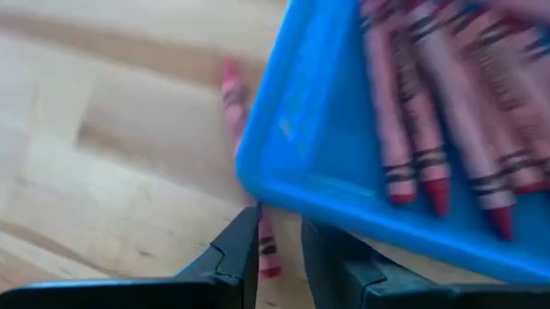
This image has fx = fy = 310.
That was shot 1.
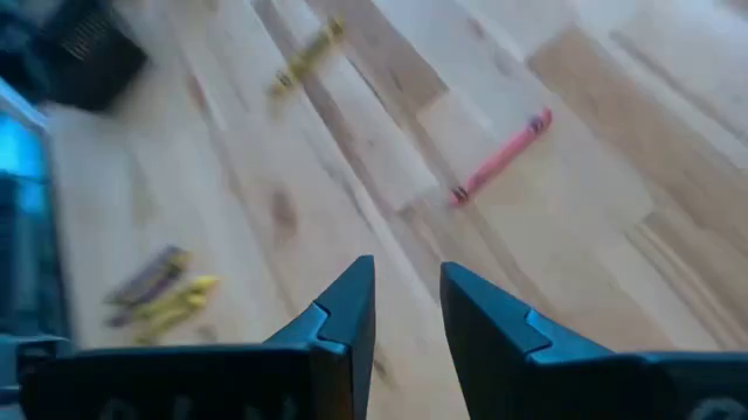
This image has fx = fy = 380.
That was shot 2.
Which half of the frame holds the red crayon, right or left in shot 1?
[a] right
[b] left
a
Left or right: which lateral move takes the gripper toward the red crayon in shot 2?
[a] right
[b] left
a
